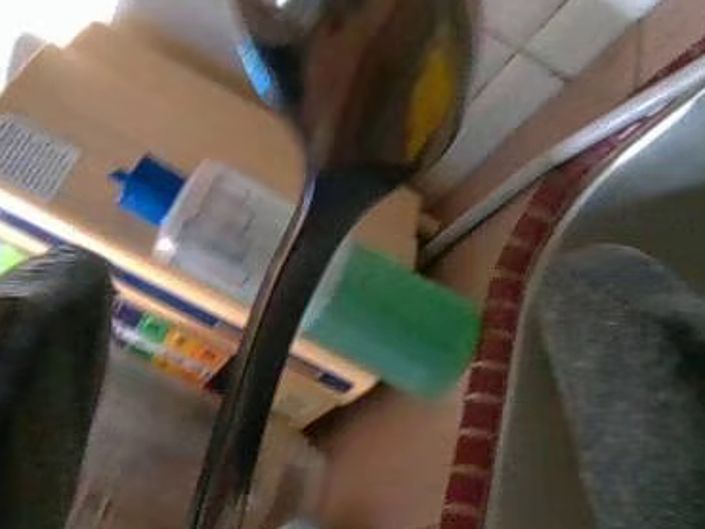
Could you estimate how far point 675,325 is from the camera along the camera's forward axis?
0.078 meters

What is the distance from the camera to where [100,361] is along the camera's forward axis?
0.092 meters

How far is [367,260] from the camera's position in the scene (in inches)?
15.56

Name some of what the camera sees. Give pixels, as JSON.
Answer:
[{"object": "metal spoon", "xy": [339, 4]}]

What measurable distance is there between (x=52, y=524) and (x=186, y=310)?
1.194 ft

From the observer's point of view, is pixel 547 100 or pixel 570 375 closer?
pixel 570 375

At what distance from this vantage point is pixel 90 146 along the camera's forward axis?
422 millimetres

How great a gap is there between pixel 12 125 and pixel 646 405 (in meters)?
0.403

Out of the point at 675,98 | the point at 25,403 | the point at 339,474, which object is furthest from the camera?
the point at 339,474

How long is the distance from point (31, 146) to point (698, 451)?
402 millimetres

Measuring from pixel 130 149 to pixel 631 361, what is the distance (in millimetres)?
392

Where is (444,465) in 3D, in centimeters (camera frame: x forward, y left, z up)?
(37.6, -4.3, -9.6)

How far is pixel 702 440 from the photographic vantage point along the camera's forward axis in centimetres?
7.1

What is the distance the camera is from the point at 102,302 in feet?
0.308

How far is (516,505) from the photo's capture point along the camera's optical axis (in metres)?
0.351

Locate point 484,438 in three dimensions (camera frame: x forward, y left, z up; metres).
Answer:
(0.369, -0.061, -0.081)

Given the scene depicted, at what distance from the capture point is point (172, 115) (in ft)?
1.508

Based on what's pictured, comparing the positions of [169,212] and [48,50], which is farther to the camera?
[48,50]
